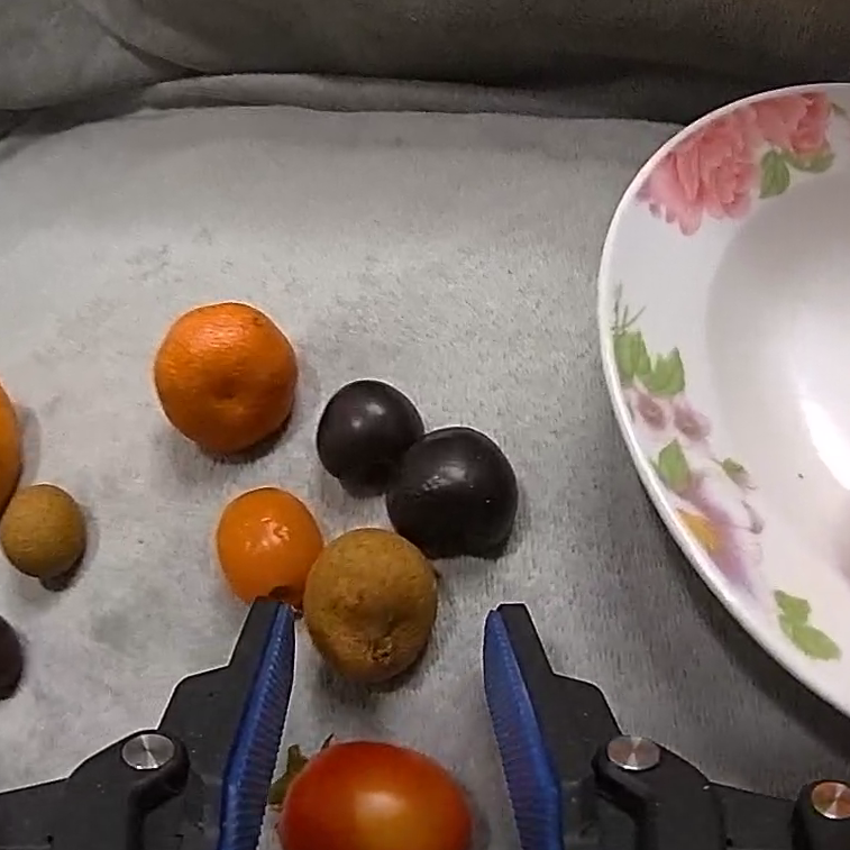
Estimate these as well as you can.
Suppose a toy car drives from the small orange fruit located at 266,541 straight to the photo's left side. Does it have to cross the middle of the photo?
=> no
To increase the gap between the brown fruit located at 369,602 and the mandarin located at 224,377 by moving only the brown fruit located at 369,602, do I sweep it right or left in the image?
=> right
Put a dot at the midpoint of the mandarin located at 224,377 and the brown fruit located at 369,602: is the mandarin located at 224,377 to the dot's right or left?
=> left
